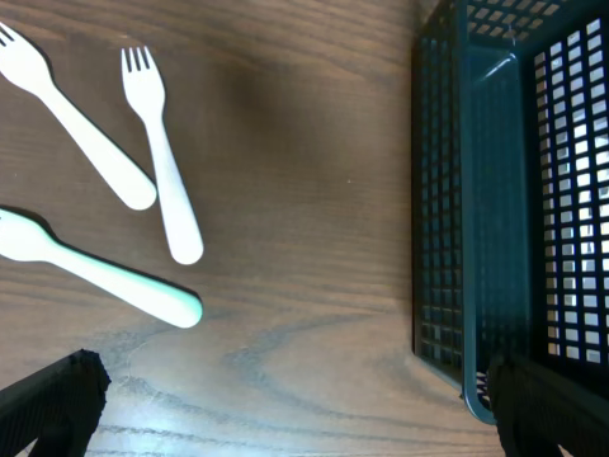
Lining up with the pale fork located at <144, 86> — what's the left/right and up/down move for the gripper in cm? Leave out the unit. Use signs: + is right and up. -10.3, +3.6
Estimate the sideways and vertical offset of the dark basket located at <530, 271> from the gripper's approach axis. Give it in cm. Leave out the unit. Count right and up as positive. +19.0, -10.1
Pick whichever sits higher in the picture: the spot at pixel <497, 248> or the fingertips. The spot at pixel <497, 248>
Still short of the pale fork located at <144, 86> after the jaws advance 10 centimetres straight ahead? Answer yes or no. Yes
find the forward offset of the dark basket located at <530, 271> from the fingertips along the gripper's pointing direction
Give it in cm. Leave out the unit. 20.9
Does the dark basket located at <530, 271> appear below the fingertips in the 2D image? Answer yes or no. No
